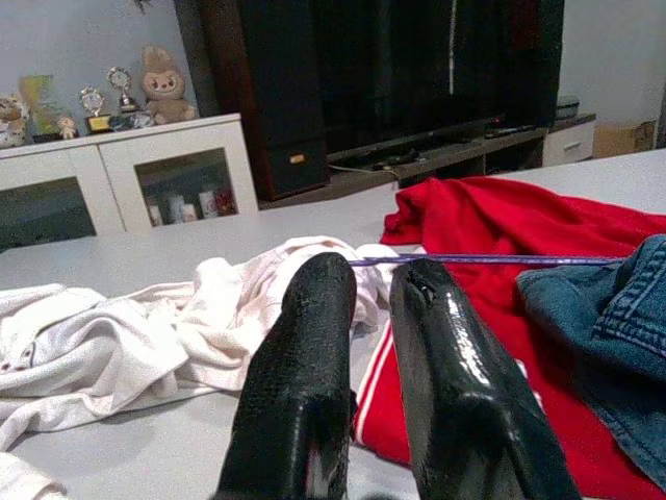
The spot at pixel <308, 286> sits 83 millimetres from the camera.
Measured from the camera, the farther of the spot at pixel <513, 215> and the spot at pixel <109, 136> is the spot at pixel <109, 136>.
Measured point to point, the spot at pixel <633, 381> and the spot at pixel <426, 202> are 365 millimetres apart.
